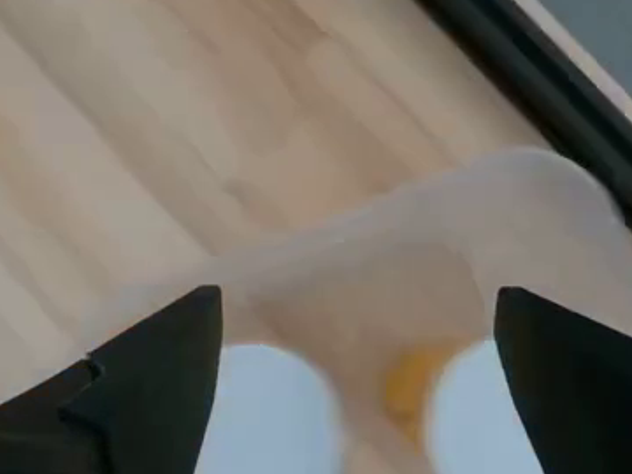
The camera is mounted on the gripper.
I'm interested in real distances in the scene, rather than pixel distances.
Distance from point (464, 211) to point (13, 4)? 21.2 cm
How far into the scene is point (185, 434), counting from the camera? 8.5 cm
Give the depth of point (169, 28) relative to the camera. 23.9 cm
How far is point (183, 251) from where the picture was taken? 22.7 cm
